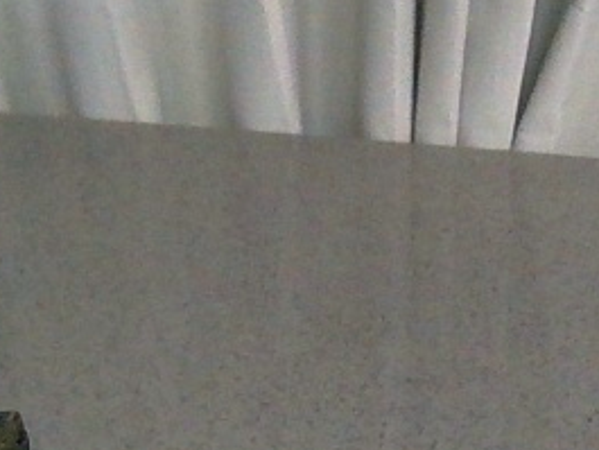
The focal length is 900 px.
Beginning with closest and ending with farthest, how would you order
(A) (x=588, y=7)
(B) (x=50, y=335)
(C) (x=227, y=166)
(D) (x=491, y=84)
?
(B) (x=50, y=335)
(A) (x=588, y=7)
(D) (x=491, y=84)
(C) (x=227, y=166)

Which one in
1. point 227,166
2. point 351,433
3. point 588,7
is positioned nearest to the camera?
point 351,433

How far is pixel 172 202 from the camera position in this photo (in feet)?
2.067

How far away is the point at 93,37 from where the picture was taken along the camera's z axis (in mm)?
701

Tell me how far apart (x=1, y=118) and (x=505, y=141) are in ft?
1.377

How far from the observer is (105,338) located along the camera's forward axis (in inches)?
19.63

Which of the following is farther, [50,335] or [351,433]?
[50,335]

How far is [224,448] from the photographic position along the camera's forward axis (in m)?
0.423

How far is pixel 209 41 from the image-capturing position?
0.689 m

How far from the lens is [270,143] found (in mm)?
706

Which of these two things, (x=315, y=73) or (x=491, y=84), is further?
(x=315, y=73)

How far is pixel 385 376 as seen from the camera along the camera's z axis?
46.1 centimetres

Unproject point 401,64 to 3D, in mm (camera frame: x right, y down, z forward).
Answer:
(73, -114, 642)

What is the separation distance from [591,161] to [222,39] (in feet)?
0.941

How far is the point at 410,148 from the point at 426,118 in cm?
2.7

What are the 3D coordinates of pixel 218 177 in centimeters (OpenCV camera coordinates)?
(-5.9, -3.5, 66.1)

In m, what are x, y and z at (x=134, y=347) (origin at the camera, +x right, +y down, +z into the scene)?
(-0.089, 0.066, 0.492)

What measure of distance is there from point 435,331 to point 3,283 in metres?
0.261

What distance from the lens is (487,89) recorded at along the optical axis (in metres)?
0.633

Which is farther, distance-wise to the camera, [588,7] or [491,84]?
[491,84]

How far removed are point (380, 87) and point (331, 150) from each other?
0.064 metres

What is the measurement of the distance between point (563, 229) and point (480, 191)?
0.235 feet

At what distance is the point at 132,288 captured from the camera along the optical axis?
0.539 m
